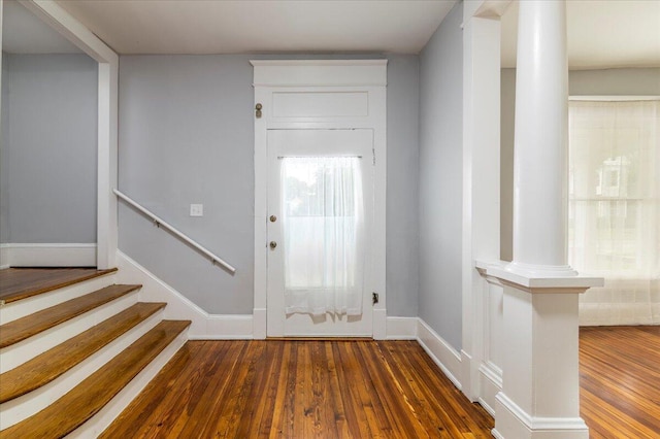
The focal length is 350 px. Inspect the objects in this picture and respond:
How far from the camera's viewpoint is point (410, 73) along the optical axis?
127 inches

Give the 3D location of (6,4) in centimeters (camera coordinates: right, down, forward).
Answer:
(-250, -166, 269)

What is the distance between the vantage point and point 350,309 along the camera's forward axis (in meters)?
3.20

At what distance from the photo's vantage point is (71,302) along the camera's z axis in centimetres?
250

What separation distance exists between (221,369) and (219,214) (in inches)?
53.6

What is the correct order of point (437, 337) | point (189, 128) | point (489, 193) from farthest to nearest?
1. point (189, 128)
2. point (437, 337)
3. point (489, 193)

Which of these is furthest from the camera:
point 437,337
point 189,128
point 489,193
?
point 189,128

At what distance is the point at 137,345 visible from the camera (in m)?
2.57

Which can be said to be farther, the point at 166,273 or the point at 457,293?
the point at 166,273

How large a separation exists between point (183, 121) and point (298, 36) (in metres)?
1.31

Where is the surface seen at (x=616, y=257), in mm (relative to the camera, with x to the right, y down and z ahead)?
(2911, 383, 3539)

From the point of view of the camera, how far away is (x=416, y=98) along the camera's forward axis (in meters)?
3.24

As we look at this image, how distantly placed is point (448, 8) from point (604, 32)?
1478 mm

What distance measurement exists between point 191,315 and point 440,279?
2252 mm

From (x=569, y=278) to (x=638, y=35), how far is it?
110 inches

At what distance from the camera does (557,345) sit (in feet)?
5.13

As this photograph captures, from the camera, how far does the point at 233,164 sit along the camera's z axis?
10.7 ft

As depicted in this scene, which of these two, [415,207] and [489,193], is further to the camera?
[415,207]

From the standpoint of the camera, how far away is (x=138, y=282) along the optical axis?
3.22m

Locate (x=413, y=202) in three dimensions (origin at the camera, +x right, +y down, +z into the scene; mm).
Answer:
(777, -159, 3256)

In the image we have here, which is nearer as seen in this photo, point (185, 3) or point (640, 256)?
point (185, 3)

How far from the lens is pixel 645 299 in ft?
11.7

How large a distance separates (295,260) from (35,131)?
284cm
